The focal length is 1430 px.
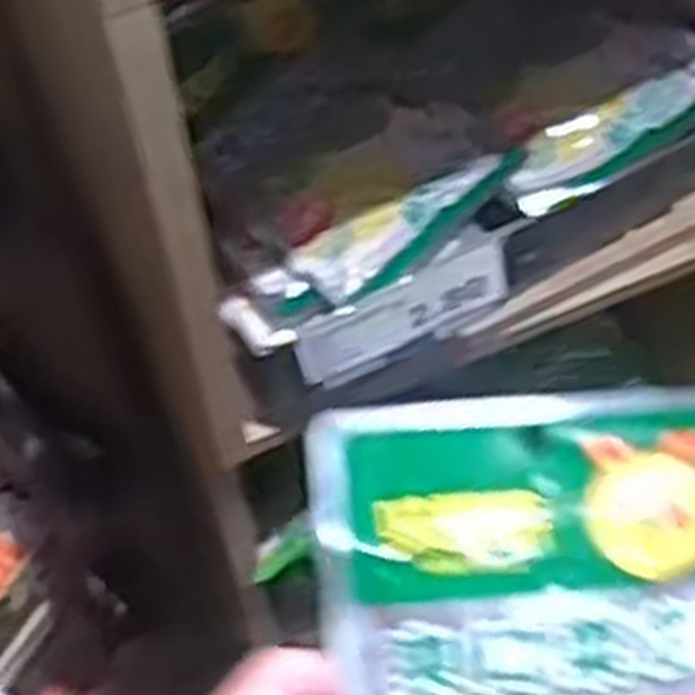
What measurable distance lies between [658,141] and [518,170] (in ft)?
0.198

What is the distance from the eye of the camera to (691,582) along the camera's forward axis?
378 mm

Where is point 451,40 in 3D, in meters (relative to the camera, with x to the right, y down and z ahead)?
(0.046, -0.135, 0.645)

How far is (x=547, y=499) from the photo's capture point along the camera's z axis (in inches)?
14.79

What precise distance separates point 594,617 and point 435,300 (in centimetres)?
23.3

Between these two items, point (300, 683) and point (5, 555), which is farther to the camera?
point (5, 555)

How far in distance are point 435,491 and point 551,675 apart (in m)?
0.056

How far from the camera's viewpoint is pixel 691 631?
0.377 m

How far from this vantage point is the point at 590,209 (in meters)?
0.618

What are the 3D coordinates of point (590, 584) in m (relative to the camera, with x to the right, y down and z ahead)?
(0.064, 0.062, 0.373)

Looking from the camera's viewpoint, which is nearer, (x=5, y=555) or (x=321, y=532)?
(x=321, y=532)

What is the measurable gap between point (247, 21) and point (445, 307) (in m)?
0.162

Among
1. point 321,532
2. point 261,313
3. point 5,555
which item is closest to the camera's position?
point 321,532

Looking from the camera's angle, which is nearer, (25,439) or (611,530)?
(611,530)

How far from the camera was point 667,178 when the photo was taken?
0.622 m

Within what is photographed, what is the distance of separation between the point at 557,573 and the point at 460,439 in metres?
0.043

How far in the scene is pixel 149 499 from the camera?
93.1 centimetres

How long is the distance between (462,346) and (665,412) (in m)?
0.293

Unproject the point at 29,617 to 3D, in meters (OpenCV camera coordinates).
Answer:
(-0.203, 0.172, 0.899)

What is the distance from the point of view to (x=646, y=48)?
2.112 ft

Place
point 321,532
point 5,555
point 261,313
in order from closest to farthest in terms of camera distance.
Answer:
point 321,532 < point 261,313 < point 5,555

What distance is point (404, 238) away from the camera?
60.2 centimetres

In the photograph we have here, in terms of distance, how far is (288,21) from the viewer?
0.642 m
